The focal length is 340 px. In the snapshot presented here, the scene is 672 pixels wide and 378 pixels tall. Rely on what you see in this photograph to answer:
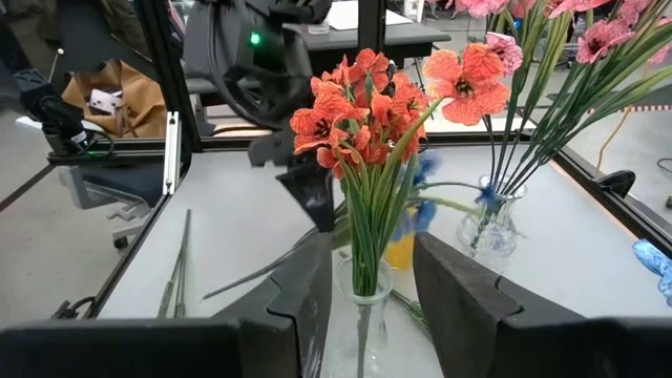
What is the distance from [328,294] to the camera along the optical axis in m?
0.089

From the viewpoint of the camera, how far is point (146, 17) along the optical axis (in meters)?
0.523

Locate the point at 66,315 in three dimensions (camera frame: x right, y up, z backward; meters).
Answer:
(-0.288, -0.130, -0.353)

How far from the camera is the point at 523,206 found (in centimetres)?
55.6

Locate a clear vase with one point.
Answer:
(361, 305)

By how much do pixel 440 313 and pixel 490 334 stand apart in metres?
0.022

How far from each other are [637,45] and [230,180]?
0.559m

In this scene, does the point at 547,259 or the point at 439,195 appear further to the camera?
the point at 439,195

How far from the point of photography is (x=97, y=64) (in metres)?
1.241

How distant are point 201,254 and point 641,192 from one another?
2.603 meters

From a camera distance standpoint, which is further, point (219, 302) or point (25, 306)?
point (25, 306)

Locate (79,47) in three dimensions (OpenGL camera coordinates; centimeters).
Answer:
(-91.9, 50.6, -118.2)

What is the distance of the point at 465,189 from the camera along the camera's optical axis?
1.931 feet

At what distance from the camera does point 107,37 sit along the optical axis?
126.8 centimetres

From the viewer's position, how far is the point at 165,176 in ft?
1.949

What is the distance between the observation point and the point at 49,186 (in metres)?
2.106

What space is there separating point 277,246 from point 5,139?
3360mm
